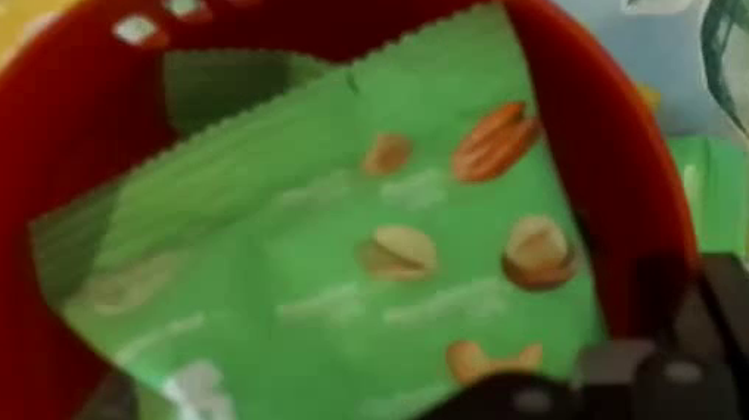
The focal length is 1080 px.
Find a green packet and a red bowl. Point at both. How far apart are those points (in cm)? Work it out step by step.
Green packet: pixel (328, 263), depth ≈ 15.8 cm
Red bowl: pixel (0, 373), depth ≈ 16.5 cm
Offset across the image ≈ 5.4 cm
Depth offset = 16.5 - 15.8 = 0.7 cm
Distance = √(offset across the image² + depth offset²) = √(5.4² + 0.7²) = 5.4 cm
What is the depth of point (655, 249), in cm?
17.1
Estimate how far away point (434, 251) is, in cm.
15.7
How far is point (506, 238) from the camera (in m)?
0.16
